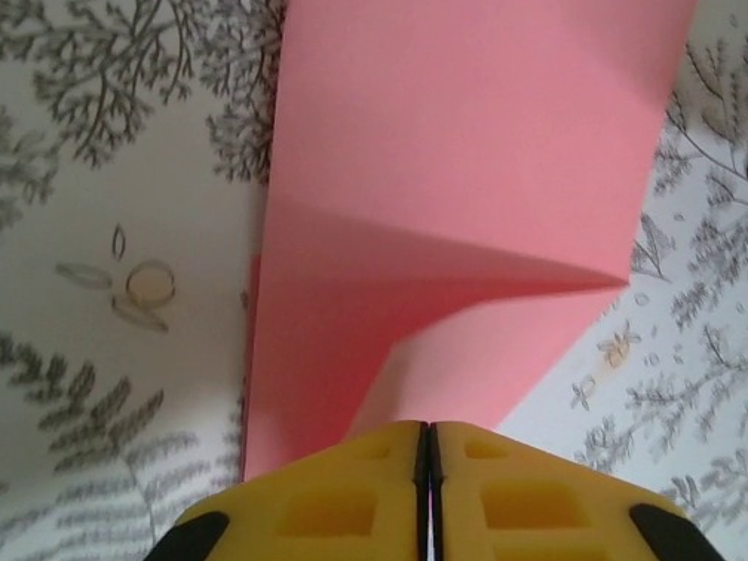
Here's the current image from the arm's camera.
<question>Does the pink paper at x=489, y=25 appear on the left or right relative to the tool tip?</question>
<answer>right</answer>
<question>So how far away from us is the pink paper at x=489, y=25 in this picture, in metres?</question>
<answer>0.120 meters</answer>
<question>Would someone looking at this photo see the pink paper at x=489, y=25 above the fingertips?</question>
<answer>yes</answer>
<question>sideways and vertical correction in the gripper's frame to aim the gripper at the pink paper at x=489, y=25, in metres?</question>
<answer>right: 0.013 meters, up: 0.058 meters</answer>
